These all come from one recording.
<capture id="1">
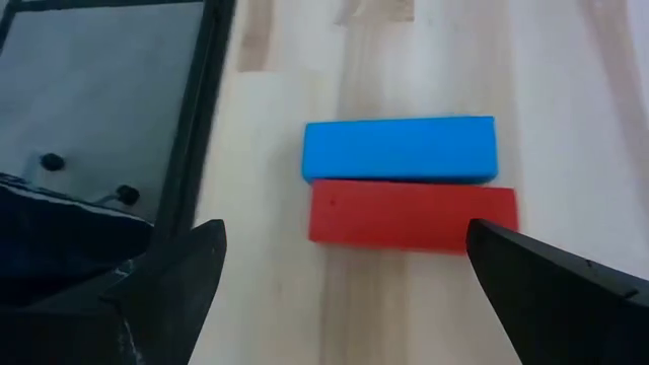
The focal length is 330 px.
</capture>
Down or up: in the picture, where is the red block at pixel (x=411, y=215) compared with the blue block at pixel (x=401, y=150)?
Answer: Down
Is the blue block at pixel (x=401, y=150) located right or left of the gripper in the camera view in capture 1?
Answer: Right
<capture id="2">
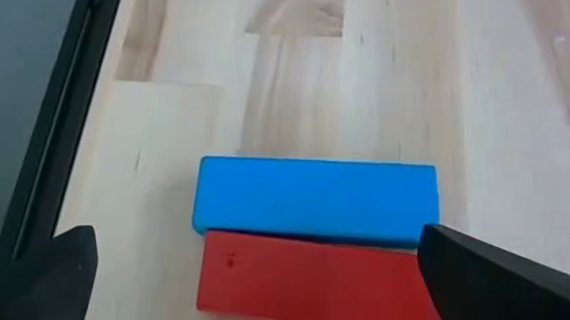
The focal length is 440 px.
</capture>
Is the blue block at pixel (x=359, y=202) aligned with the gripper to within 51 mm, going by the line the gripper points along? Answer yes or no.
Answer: Yes
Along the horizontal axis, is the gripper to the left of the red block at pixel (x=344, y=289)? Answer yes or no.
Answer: Yes
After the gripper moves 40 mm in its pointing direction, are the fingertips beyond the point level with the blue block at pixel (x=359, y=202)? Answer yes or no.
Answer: Yes
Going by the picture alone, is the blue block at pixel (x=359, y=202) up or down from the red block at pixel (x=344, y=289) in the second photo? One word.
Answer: Up
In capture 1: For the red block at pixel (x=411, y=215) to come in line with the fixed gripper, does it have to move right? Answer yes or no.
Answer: No
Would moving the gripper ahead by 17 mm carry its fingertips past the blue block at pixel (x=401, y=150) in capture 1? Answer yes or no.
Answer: No
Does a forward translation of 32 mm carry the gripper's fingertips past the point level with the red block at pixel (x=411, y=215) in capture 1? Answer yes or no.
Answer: Yes
